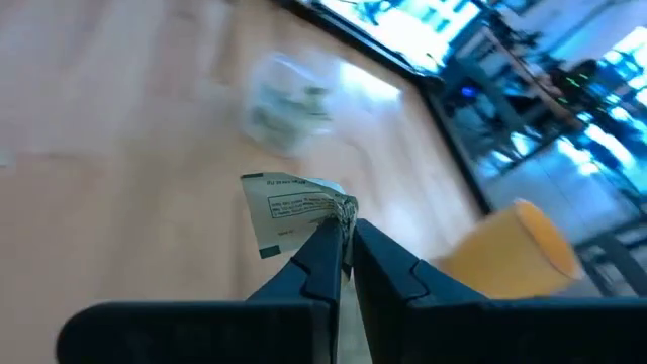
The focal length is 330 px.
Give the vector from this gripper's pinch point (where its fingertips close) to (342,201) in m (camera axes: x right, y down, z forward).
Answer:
(-0.004, -0.011, 0.001)

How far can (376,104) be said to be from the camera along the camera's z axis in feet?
1.759

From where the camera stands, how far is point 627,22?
299.0 centimetres

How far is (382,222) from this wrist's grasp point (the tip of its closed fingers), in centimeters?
25.1

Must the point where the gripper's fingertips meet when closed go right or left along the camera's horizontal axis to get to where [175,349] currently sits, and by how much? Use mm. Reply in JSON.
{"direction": "left", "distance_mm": 26}

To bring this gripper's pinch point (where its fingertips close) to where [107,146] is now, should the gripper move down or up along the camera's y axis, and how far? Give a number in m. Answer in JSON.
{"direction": "up", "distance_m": 0.042}

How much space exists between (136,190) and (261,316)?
0.218 metres

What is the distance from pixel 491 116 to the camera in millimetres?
3387

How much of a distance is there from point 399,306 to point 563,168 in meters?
3.858

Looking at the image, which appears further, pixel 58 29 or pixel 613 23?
pixel 613 23

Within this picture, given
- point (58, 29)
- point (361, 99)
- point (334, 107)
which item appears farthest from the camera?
point (361, 99)

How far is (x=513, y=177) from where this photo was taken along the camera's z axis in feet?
11.294

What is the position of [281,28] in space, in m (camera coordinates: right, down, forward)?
(-0.062, -0.231, 0.502)

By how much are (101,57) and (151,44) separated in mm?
54

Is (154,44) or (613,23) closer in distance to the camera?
(154,44)

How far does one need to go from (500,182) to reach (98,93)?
3.795 meters

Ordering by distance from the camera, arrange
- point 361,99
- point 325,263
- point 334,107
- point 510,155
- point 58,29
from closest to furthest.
1. point 325,263
2. point 58,29
3. point 334,107
4. point 361,99
5. point 510,155

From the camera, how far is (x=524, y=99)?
3.141 metres

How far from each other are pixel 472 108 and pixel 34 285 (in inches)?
153.51

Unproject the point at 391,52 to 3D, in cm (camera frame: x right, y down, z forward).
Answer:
(14.9, -27.5, 70.5)

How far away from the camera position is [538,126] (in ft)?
10.565

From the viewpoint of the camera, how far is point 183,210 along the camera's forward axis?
0.228 metres

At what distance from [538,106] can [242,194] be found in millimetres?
3481

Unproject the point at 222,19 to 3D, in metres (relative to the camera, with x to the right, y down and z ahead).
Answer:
(-0.126, -0.203, 0.415)

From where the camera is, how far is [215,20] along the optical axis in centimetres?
40.3

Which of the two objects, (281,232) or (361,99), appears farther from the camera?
(361,99)

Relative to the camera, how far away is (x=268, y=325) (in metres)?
0.034
